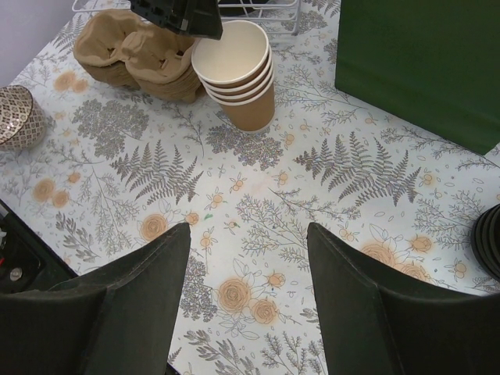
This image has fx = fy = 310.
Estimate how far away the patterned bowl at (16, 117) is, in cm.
51.5
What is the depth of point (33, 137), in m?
0.495
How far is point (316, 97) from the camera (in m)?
0.446
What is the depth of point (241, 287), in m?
0.375
